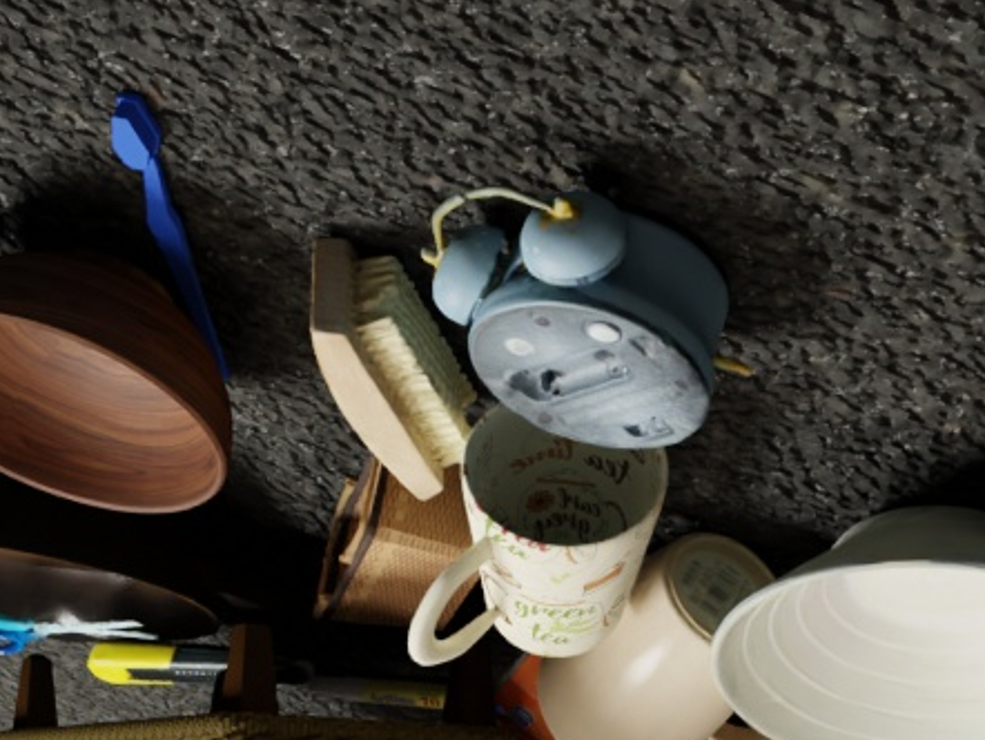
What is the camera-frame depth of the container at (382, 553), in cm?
92.3
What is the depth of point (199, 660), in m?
1.194
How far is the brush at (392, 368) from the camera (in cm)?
80.8
